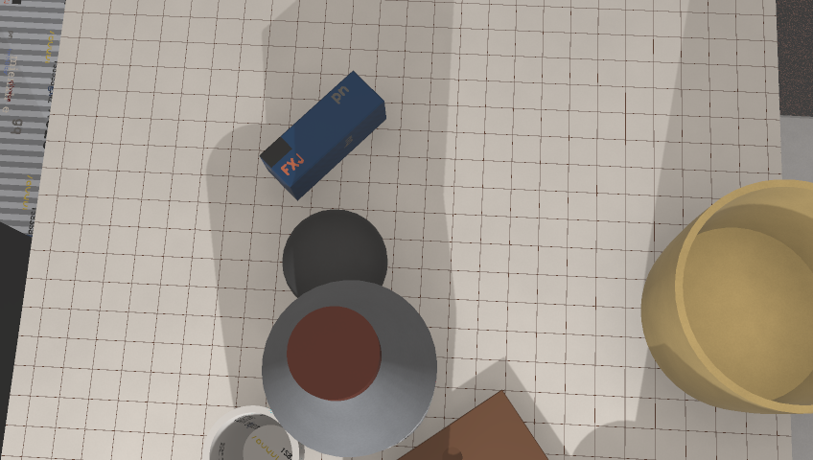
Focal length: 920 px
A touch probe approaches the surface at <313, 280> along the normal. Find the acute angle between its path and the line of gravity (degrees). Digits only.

36

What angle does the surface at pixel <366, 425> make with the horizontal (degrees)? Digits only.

64

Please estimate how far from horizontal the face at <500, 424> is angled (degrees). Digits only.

0

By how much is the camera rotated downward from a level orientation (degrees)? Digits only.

78

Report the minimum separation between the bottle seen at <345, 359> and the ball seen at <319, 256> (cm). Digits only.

0.5

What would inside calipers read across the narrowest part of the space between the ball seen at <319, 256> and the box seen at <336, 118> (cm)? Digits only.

2.0

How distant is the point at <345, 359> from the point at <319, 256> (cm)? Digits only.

17.9

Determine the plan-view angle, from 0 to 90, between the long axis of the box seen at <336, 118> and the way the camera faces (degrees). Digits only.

50

